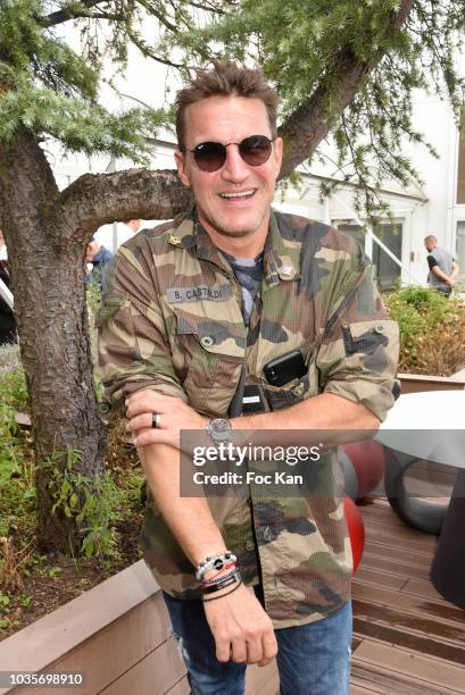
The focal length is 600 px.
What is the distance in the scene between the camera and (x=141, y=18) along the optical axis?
273cm

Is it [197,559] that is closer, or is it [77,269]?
[197,559]

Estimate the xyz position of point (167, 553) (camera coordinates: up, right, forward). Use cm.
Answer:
(-51, -16, 148)

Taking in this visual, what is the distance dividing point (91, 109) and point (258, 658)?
1526 millimetres

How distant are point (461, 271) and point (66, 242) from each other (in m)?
13.5

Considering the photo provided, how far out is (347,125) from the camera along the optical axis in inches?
108

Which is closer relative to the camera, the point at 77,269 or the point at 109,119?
the point at 109,119

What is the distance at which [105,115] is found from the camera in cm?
185

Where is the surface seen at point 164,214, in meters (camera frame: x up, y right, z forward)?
(0.46, -0.23, 2.03)

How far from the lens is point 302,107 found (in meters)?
2.09

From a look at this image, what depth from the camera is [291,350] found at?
4.63 ft

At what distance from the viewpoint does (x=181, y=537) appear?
1.29 metres

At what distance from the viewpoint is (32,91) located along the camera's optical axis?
1.65 m

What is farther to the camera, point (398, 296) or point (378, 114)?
point (398, 296)

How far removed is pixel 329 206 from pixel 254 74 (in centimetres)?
1085

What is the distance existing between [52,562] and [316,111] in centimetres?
192

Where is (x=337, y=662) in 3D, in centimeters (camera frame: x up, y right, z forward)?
(-78, 26, 147)

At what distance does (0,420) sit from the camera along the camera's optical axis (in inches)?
113

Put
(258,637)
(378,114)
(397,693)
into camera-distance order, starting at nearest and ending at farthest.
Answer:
(258,637) → (397,693) → (378,114)

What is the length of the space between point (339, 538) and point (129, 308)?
77cm

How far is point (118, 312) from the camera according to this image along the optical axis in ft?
4.55

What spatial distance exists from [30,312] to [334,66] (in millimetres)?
1378

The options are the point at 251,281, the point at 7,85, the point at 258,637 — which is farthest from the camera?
the point at 7,85
